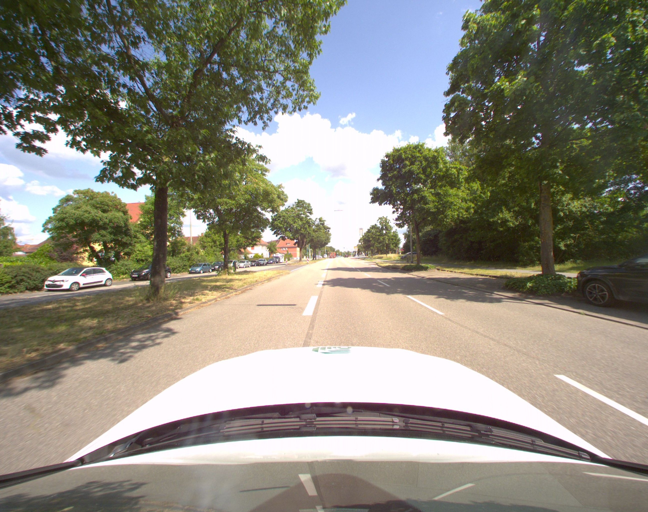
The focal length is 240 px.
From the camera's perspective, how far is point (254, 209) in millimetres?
20920

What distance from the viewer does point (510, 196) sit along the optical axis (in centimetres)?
1072

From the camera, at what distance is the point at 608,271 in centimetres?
636

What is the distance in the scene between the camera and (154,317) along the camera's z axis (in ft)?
20.0

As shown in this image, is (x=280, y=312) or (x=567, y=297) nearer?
(x=280, y=312)

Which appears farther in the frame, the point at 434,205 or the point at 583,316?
the point at 434,205

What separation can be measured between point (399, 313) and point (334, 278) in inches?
410

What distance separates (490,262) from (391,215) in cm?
1106

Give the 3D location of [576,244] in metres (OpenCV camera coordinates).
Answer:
(20.78, -0.86, 20.31)

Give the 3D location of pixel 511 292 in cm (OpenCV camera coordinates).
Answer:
(712, 145, 942)

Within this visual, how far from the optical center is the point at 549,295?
819 centimetres

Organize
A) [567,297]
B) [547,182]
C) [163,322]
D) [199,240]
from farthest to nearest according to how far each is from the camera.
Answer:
[199,240], [547,182], [567,297], [163,322]

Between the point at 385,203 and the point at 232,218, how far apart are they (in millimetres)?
15056

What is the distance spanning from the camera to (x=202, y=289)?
1138 cm

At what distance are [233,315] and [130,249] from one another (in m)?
25.0

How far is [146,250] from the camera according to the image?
85.9ft

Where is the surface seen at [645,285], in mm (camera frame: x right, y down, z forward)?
(7311, 697, 5596)

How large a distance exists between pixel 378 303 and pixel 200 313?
17.7 feet

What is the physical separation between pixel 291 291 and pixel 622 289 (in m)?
10.4

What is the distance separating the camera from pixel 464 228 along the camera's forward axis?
29.8 meters

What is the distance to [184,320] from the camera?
6219mm

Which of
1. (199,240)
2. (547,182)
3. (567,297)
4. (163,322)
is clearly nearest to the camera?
(163,322)

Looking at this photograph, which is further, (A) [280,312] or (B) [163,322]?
(A) [280,312]
